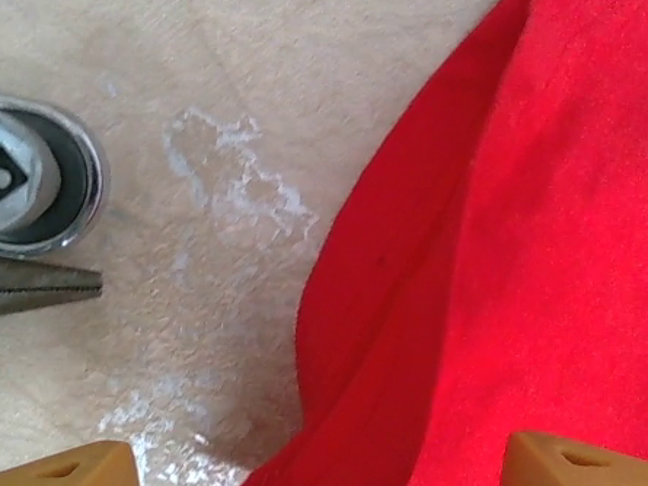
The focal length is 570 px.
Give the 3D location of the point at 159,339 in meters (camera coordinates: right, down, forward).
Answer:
(-0.034, 0.020, 0.115)

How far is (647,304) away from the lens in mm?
146

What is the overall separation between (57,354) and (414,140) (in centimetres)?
8.6

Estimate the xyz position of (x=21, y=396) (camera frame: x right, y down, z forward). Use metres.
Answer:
(-0.059, 0.030, 0.108)

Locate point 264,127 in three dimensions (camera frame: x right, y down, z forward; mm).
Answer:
(-12, -24, 117)

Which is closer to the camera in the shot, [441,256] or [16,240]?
[16,240]

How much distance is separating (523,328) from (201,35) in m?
0.10

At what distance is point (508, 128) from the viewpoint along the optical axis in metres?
0.13

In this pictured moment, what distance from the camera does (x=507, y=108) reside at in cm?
12.9

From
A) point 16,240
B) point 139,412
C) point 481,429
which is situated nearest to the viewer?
point 16,240

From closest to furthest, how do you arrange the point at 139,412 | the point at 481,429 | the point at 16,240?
the point at 16,240, the point at 139,412, the point at 481,429

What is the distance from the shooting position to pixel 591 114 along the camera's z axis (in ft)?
0.44

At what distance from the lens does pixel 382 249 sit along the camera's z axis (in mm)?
122

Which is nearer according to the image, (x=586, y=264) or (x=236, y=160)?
(x=236, y=160)

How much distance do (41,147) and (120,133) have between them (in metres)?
0.02

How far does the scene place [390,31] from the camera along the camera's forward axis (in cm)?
12.3

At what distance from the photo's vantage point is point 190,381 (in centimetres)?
11.7

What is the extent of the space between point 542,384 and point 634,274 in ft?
0.12

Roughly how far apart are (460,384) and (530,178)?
5.1 cm

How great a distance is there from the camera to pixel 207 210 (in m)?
0.12

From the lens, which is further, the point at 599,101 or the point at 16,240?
the point at 599,101

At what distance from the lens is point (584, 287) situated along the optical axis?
140 millimetres

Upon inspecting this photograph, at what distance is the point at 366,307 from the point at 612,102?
3.09 inches
